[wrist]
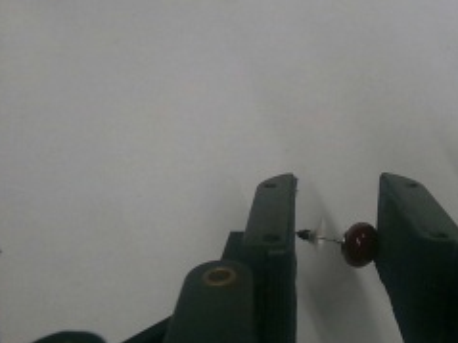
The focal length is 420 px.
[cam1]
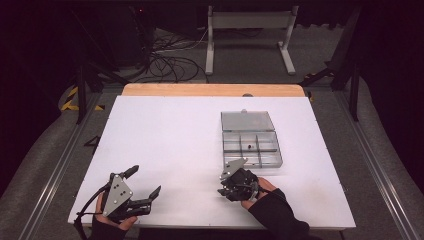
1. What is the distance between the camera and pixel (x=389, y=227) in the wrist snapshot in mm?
81 millimeters
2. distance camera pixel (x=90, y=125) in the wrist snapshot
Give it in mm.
147 millimeters
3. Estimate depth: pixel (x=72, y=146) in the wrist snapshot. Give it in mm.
145 millimeters
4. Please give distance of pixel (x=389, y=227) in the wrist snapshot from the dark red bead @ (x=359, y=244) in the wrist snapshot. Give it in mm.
8 millimeters
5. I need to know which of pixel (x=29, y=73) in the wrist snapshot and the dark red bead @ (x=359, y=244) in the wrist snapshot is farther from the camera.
Pixel (x=29, y=73) in the wrist snapshot
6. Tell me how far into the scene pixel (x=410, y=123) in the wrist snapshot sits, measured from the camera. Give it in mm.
133 millimeters
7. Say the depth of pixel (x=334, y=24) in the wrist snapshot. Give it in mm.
149 millimeters
